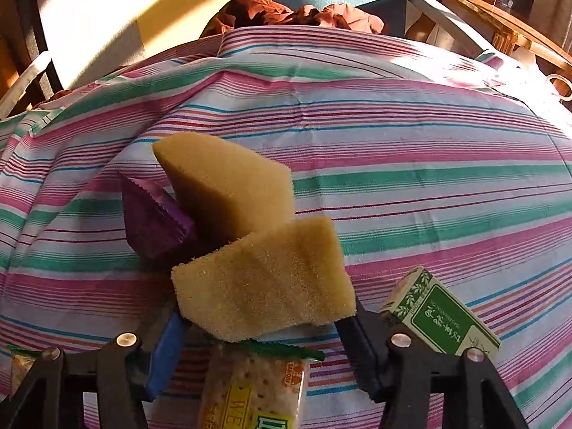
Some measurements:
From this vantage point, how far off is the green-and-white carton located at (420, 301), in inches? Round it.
About 4 in
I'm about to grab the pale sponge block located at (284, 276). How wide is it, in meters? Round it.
About 0.04 m
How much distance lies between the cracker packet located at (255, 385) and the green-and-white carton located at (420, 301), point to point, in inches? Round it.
About 3 in
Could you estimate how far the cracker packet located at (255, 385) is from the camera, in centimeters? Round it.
About 11 cm
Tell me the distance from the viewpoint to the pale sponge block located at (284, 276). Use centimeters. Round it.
About 9 cm
